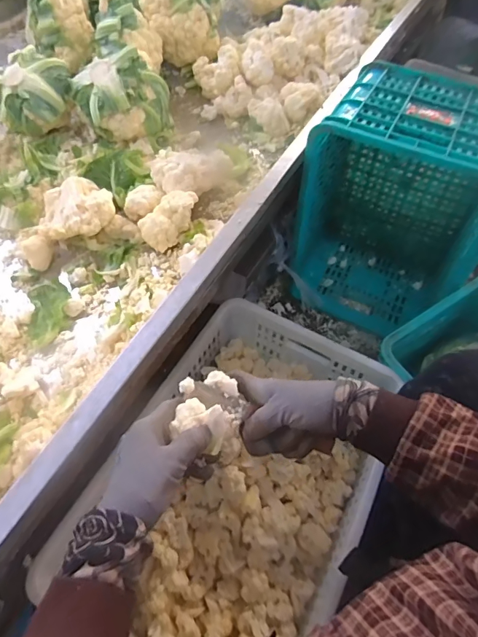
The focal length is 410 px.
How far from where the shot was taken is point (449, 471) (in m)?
0.390

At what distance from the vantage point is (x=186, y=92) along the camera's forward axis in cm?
99.1

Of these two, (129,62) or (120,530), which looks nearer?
(120,530)

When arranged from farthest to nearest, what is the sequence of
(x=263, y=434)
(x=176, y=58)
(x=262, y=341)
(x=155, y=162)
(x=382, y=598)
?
(x=176, y=58) > (x=262, y=341) > (x=155, y=162) > (x=263, y=434) > (x=382, y=598)

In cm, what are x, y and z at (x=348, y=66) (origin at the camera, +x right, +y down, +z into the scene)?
(27.8, -64.2, 98.2)

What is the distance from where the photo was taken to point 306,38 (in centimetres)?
97.7

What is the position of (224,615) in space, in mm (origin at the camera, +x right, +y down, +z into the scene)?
(-21, 418, 633)

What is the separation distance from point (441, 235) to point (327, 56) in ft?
1.855

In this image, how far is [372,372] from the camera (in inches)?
28.33

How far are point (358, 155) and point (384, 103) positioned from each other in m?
0.260

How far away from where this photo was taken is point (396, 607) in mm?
313

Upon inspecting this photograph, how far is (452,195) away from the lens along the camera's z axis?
3.299ft

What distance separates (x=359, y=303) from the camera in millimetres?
1145

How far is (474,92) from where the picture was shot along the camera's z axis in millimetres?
777

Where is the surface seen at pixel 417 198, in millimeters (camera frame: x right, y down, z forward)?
(474, -322, 1059)

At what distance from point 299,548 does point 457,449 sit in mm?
375

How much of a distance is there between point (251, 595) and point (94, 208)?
63.2 centimetres

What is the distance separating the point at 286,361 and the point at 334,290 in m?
0.381

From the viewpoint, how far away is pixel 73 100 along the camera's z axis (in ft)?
2.713

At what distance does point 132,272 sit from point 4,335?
0.201m

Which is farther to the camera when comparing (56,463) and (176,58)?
(176,58)

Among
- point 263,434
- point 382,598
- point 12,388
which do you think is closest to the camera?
point 382,598

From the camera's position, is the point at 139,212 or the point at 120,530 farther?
the point at 139,212
